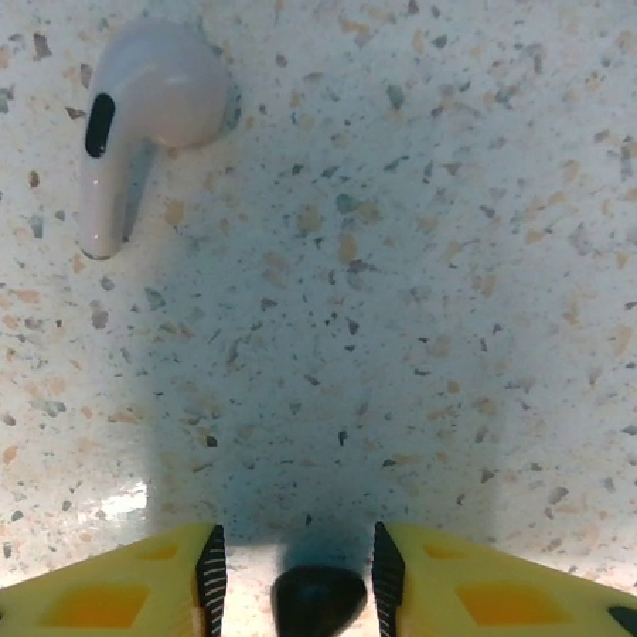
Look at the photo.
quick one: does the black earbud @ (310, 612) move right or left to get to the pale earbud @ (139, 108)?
left
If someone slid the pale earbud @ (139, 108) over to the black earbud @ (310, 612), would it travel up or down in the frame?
down
